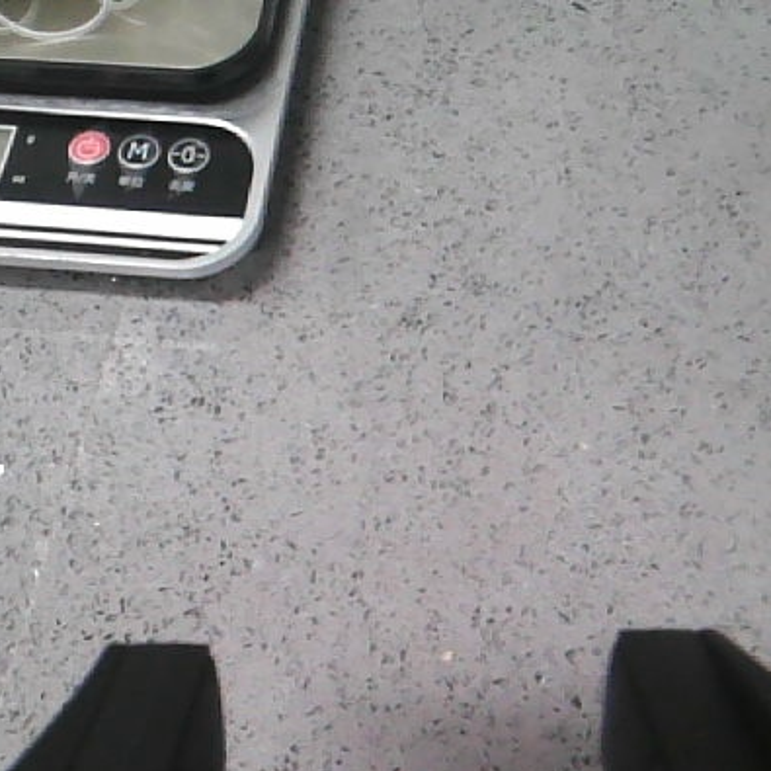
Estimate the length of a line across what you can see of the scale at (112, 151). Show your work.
True size ≈ 6.7 cm
Opposite edges: (40, 41), (40, 266)
Size in pixels = 266 − 41 = 225 px
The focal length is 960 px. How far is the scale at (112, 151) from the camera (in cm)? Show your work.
Distance from the camera = focal length × true size ÷ size in pixels = 960 × 6.7 ÷ 225 = 28.6 cm
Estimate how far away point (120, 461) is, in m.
0.261
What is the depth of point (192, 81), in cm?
27.8
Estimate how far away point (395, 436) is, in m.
0.261
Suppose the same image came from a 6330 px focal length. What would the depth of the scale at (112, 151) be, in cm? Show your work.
Distance from the camera = focal length × true size ÷ size in pixels = 6330 × 6.7 ÷ 225 = 188.5 cm
